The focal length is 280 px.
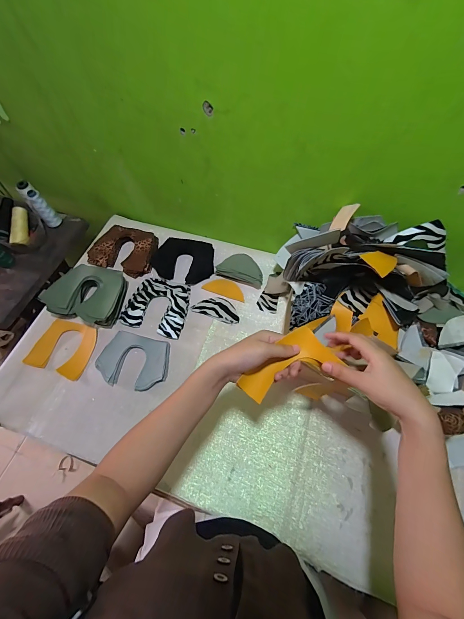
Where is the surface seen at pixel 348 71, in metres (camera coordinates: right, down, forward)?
(0.164, -0.334, 0.395)

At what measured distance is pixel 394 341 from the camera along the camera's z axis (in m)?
0.54

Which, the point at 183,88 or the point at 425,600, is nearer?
the point at 425,600

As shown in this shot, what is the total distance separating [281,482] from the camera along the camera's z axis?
1.685 feet

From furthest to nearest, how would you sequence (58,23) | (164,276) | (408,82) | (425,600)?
1. (164,276)
2. (58,23)
3. (408,82)
4. (425,600)

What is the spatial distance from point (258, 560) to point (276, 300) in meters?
0.49

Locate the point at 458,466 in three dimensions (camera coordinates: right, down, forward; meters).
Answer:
(0.407, 0.282, 0.506)

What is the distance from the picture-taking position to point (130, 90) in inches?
20.82

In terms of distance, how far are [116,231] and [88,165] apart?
0.17m

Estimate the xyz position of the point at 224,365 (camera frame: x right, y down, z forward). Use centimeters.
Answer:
(-1.0, 7.4, 37.0)

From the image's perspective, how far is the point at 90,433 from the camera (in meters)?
0.57

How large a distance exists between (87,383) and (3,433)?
0.99m

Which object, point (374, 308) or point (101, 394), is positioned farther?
point (101, 394)

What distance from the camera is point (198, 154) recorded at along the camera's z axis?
23.33 inches

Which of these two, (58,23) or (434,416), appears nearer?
(434,416)

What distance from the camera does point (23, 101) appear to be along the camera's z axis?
0.64 m

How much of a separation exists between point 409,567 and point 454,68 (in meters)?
0.58

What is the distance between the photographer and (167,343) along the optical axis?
0.65 metres

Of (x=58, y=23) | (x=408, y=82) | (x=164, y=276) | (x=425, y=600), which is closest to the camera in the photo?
(x=425, y=600)

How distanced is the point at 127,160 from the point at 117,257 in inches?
9.72

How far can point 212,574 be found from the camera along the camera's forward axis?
247mm

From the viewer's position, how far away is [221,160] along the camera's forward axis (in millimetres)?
585

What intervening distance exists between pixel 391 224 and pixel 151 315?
555mm
